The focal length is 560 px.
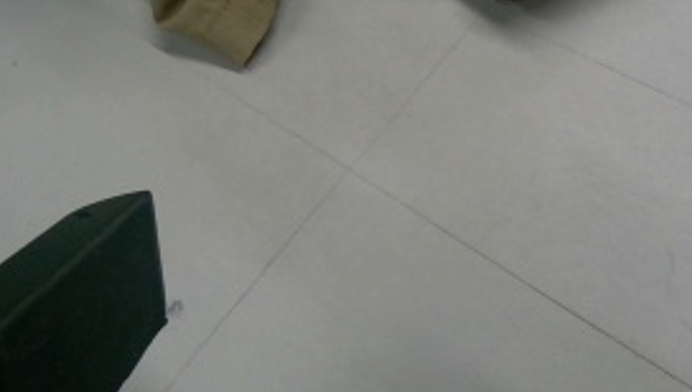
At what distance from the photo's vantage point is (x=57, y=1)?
26.9 centimetres

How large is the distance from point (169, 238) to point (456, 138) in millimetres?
112

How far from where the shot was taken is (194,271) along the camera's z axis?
0.199 meters

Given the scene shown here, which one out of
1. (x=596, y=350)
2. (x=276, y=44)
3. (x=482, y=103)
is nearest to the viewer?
(x=596, y=350)

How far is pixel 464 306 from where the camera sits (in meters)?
0.179

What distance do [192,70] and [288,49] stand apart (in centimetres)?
4.2

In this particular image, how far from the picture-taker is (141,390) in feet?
0.600

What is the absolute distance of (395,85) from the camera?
0.221m

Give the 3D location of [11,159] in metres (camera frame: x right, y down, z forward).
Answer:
(-0.136, -0.015, 0.231)

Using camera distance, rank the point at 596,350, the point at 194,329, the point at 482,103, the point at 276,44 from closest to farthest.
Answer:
the point at 596,350, the point at 194,329, the point at 482,103, the point at 276,44

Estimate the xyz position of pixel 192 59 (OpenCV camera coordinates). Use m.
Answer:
(-0.066, -0.059, 0.242)

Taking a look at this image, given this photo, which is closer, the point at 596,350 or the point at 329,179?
the point at 596,350

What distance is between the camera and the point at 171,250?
0.203m

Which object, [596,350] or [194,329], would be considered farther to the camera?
[194,329]

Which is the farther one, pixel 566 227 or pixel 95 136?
pixel 95 136

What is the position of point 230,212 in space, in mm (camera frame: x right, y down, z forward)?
(-42, 6, 207)

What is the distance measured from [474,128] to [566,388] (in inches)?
3.76

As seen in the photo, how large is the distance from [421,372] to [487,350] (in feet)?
0.072

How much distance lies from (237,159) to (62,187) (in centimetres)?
7.0

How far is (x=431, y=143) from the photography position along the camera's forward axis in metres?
0.208

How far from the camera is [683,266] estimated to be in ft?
0.572

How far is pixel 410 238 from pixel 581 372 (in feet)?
0.223

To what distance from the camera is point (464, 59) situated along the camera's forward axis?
22.2 cm
